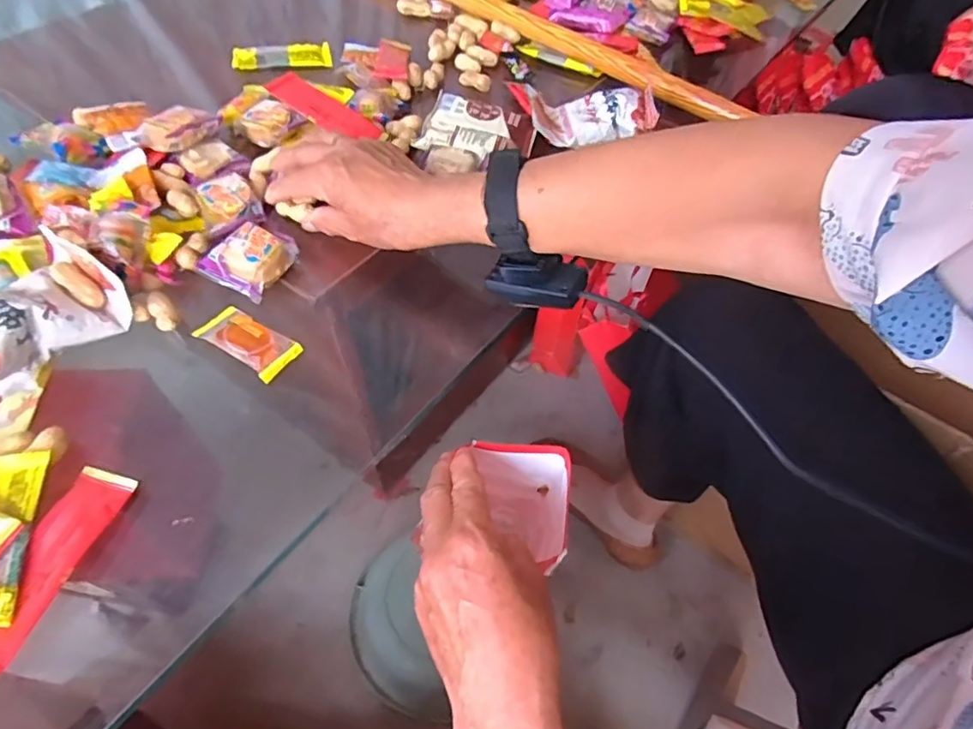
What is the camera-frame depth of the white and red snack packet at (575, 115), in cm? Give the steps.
Opposite edges: (525, 113), (659, 116)
Physical size across the line of sight ≈ 12.5 cm
Size in pixels = sqrt((659 - 525)^2 + (116 - 113)^2) = 134 px
Focal length ≈ 570 px
Distance = focal length * physical size / size in pixels = 570 * 12.5 / 134 = 53.2 cm
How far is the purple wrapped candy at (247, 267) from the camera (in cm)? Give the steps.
Opposite edges: (196, 268), (298, 251)
Physical size across the line of sight ≈ 7.7 cm
Size in pixels = sqrt((298 - 196)^2 + (268 - 251)^2) = 103 px
Distance = focal length * physical size / size in pixels = 570 * 7.7 / 103 = 42.6 cm
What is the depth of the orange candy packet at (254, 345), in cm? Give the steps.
Opposite edges: (211, 318), (286, 368)
Physical size across the line of sight ≈ 6.1 cm
Size in pixels = sqrt((286 - 211)^2 + (368 - 318)^2) = 90 px
Distance = focal length * physical size / size in pixels = 570 * 6.1 / 90 = 38.6 cm
